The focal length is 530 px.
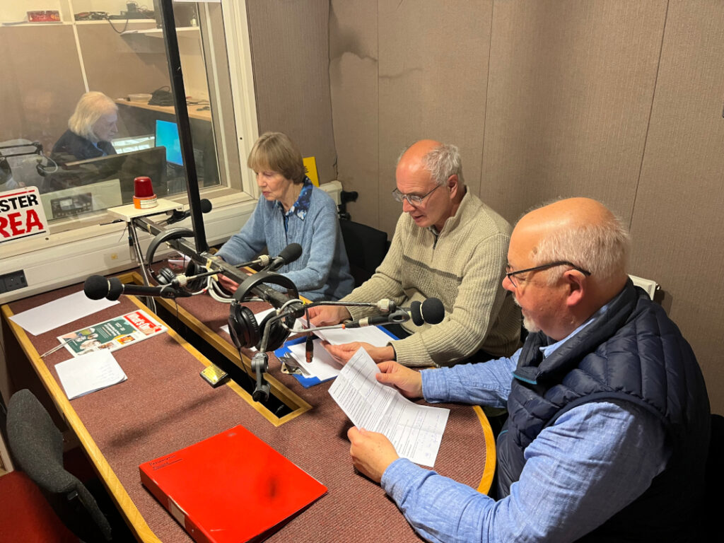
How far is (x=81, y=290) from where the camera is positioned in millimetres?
2316

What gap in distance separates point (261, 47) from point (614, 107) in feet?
5.79

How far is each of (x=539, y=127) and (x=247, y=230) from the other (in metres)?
1.42

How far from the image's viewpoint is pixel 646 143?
1.97 m

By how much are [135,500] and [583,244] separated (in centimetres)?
113

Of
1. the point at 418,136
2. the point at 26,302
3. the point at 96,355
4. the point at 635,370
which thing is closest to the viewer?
the point at 635,370

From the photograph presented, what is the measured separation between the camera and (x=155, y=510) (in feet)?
3.83

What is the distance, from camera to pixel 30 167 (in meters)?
2.31

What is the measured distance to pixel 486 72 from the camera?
2.39 meters

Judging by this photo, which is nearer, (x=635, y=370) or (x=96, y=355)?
(x=635, y=370)

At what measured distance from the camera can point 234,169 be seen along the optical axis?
3.03 metres

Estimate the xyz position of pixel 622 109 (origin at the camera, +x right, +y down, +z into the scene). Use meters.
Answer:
(0.99, -0.61, 2.01)

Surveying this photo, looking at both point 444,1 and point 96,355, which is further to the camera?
point 444,1

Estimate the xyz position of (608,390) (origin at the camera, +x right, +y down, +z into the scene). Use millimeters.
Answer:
(444, 215, 953)

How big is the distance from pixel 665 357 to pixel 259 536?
87cm

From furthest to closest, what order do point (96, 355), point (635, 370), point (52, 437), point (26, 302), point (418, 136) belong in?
point (418, 136) > point (26, 302) > point (96, 355) > point (52, 437) > point (635, 370)

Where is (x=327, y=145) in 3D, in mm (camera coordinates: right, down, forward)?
(-216, -779, 3262)

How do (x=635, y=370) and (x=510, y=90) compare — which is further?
(x=510, y=90)

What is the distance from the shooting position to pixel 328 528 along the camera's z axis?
1108mm

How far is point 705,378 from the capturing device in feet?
6.71

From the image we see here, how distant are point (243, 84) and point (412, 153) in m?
1.36

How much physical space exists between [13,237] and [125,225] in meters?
0.46

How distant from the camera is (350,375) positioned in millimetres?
1430
